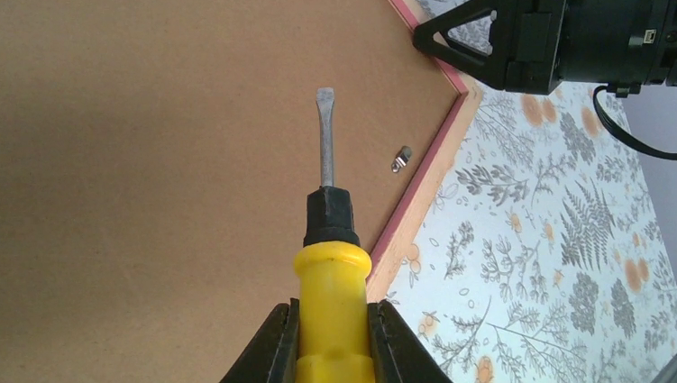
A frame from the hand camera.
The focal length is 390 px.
* **measured depth of the small metal clip at pixel <401, 158>:** 273 mm
* **camera depth of the flat-blade screwdriver at pixel <331, 273>:** 88 mm
* **greater camera distance (point <334, 214>, point <9, 26>):** Point <9, 26>
* **farthest of point <635, 127> and point <233, 98>:** Point <635, 127>
* **nearer of point <371, 350> and point <471, 278>:** Point <371, 350>
